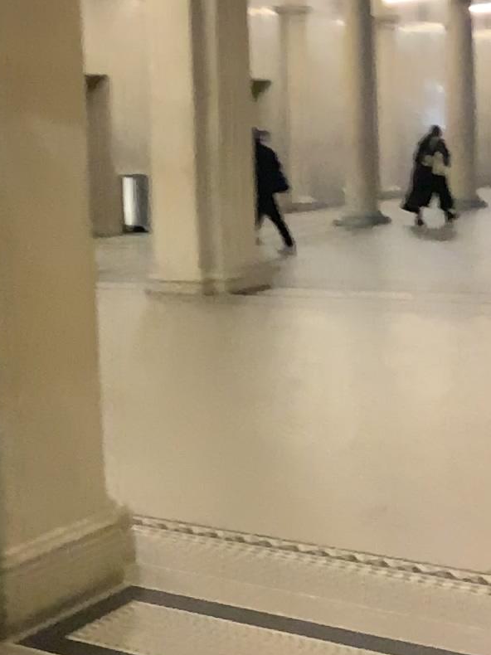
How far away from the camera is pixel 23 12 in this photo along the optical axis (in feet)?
13.6

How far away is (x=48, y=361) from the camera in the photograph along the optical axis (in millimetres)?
4422

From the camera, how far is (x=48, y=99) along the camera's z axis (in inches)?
167

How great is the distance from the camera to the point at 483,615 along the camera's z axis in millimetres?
4327

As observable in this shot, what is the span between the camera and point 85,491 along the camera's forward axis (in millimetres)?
4674
